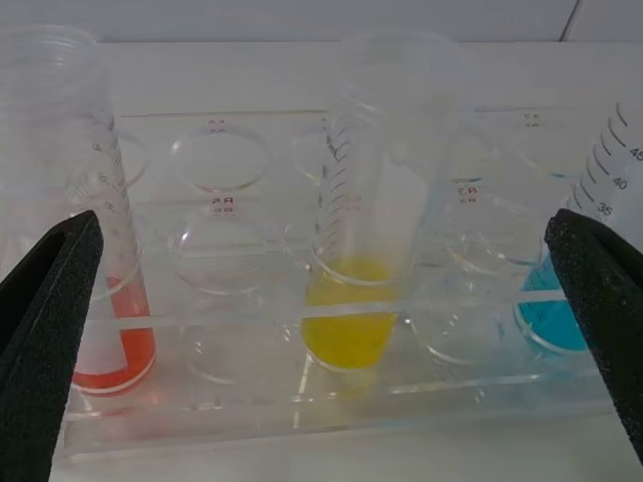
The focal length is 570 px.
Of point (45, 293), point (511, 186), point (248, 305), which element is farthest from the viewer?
point (511, 186)

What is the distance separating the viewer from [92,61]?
0.325m

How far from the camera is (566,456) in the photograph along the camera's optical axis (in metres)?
0.202

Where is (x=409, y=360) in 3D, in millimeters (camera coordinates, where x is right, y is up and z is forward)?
(33, -45, 217)

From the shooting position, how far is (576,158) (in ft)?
1.039

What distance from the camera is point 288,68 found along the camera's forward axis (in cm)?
34.3

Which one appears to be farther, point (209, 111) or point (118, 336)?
point (209, 111)

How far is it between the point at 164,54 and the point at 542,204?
0.231m

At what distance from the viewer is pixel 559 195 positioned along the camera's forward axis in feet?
0.965

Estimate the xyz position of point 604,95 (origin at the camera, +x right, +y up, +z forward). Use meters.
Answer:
(0.175, 0.090, 0.362)

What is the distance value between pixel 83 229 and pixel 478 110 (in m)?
0.277

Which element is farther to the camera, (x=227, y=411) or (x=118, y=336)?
(x=227, y=411)

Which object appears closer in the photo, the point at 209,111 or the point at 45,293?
the point at 45,293

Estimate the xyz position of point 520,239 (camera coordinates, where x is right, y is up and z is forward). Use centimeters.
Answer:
(9.1, 0.1, 26.8)

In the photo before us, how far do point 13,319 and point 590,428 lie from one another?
199 mm

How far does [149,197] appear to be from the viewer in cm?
26.0

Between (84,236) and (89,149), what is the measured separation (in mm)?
188

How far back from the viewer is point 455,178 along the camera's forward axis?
294mm

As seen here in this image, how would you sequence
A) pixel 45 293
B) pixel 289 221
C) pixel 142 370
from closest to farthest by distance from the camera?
pixel 45 293 → pixel 142 370 → pixel 289 221

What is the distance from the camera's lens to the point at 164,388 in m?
0.192

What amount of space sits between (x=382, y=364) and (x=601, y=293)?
121mm

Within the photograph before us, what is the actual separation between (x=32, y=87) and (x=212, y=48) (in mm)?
108

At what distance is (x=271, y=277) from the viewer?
0.234 meters
